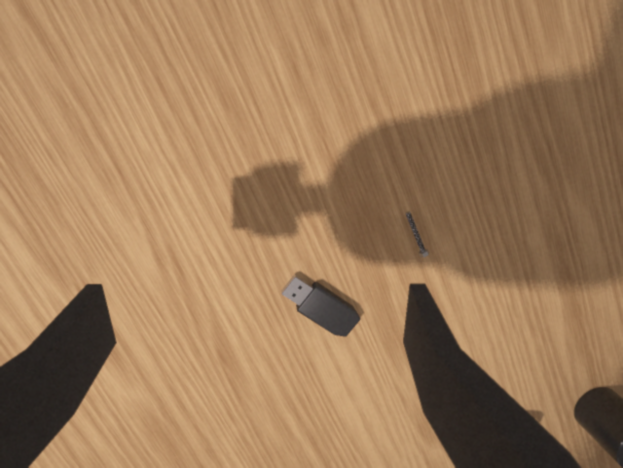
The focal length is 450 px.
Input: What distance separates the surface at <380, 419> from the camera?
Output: ~273 millimeters.
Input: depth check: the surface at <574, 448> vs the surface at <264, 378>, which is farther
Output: The surface at <574, 448>.
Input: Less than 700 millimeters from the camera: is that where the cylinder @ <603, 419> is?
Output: Yes.
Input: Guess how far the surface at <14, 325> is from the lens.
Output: ~227 millimeters.
